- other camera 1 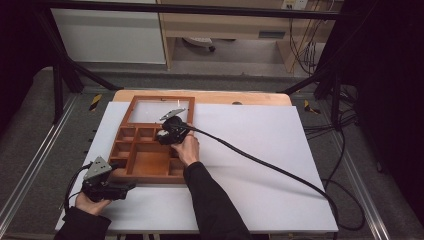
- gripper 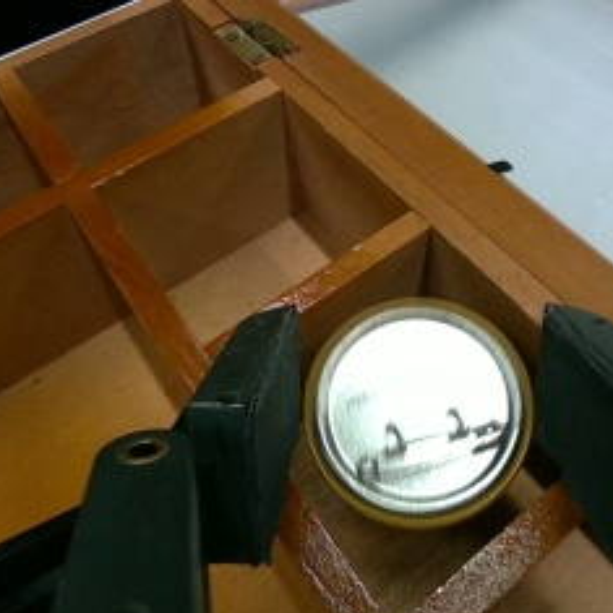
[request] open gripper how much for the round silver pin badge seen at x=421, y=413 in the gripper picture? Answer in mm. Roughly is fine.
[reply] 37
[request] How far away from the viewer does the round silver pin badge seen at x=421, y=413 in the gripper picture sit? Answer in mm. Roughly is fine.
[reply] 90
